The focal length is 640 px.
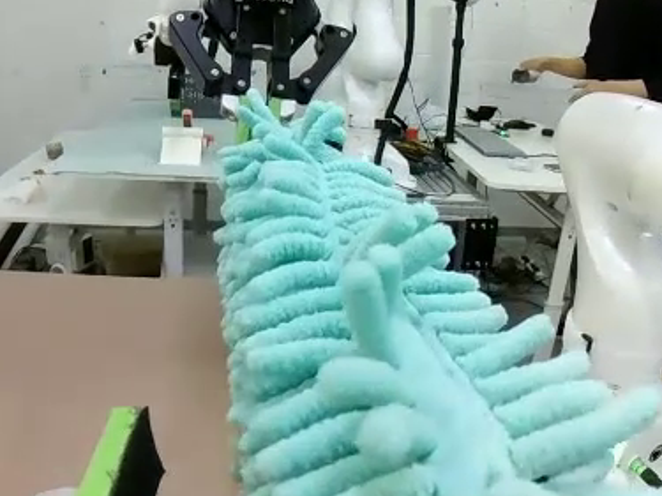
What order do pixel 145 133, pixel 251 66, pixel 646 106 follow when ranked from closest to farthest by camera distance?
pixel 251 66
pixel 646 106
pixel 145 133

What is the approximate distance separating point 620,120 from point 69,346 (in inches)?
21.45

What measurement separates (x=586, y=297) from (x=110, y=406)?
43.8cm

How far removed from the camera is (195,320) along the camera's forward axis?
2.050ft

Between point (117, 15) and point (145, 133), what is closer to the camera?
point (145, 133)

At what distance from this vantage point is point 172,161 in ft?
5.014

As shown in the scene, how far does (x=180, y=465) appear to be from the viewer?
0.425 metres

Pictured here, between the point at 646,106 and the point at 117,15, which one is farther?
the point at 117,15

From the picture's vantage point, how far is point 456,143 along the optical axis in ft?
6.788

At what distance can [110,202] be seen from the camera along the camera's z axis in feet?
6.022

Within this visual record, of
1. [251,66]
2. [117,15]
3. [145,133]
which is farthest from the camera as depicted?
[117,15]

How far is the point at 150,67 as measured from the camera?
3.010 m

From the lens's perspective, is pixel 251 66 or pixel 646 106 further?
pixel 646 106

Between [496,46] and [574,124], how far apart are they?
115.50 inches

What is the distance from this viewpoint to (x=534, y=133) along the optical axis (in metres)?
2.329

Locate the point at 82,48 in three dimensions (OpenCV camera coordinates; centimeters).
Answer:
(-122.8, -99.0, 290.5)

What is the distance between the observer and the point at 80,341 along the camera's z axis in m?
0.559

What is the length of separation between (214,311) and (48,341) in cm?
17.1

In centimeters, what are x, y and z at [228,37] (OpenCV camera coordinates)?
(-6.8, -14.2, 41.1)

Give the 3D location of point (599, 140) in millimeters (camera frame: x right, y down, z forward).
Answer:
(250, -97, 553)

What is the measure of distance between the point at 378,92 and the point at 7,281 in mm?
1213

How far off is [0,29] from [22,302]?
2789 millimetres

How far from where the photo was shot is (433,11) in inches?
116.69
